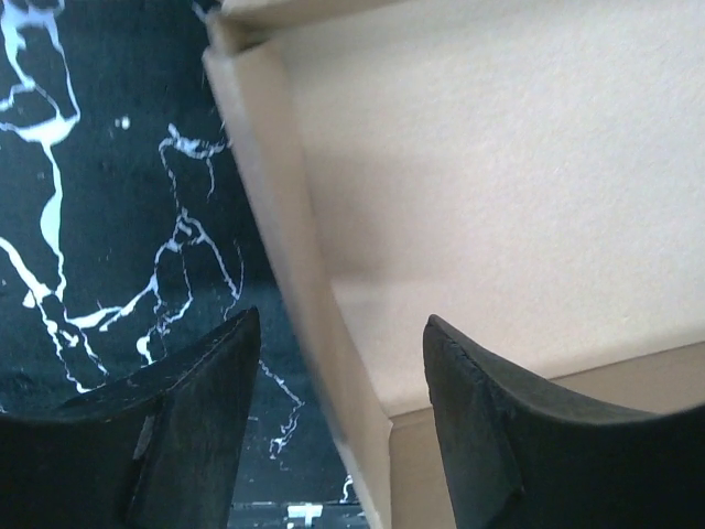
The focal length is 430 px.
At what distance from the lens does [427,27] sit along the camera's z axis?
0.13 meters

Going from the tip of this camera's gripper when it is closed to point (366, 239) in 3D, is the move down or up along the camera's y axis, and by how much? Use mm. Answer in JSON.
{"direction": "up", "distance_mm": 29}

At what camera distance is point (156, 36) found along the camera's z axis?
12.6cm

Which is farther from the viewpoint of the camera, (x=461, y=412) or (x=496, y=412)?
(x=461, y=412)

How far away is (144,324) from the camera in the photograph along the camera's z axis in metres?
0.18

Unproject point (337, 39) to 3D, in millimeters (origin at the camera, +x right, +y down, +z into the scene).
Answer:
(-2, -69, 129)

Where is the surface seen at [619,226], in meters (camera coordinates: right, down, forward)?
(0.112, -0.017, 0.174)

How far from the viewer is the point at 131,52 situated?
12.7cm

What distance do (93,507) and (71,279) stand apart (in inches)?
5.13

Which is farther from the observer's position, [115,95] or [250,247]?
[250,247]

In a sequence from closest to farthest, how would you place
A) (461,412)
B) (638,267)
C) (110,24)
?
(461,412)
(110,24)
(638,267)

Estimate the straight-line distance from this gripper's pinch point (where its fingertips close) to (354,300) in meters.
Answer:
0.03

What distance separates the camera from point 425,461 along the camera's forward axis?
196 mm

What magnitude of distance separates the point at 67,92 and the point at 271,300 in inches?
3.87

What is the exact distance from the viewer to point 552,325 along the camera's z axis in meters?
0.20

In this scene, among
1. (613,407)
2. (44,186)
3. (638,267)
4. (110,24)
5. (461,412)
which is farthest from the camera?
(638,267)

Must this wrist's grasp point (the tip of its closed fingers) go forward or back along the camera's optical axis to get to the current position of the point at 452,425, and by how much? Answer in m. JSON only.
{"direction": "back", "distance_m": 0.044}

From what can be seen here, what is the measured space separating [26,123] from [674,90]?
0.21m

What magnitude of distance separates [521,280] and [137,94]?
0.524ft

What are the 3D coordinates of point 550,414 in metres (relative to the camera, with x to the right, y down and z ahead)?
(0.029, 0.021, 0.061)

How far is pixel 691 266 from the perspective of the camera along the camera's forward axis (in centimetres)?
18.8

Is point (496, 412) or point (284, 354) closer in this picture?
point (496, 412)

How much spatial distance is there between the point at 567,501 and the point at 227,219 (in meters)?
0.13

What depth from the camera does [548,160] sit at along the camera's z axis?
0.16m

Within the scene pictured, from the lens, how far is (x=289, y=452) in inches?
8.91

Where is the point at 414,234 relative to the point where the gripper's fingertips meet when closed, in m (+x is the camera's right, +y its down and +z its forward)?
(0.029, -0.032, 0.017)

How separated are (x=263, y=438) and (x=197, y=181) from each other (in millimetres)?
136
